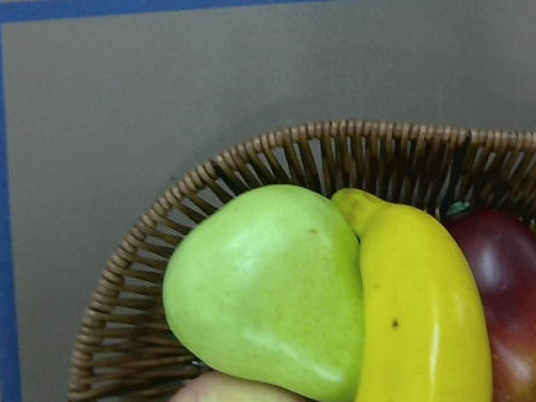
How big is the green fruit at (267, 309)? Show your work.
Real size: about 7.1 cm
Edge pixels: (247, 378), (303, 188)
Size in the image = sqrt((303 - 247)^2 + (378 - 188)^2) = 198 px
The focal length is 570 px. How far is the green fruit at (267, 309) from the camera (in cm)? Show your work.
Depth = focal length * real size / size in the image = 570 * 7.1 / 198 = 20.4 cm
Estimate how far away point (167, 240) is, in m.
0.234
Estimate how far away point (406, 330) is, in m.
0.180
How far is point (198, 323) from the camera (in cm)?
19.5
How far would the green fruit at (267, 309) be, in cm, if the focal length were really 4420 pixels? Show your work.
Depth = focal length * real size / size in the image = 4420 * 7.1 / 198 = 158.5 cm
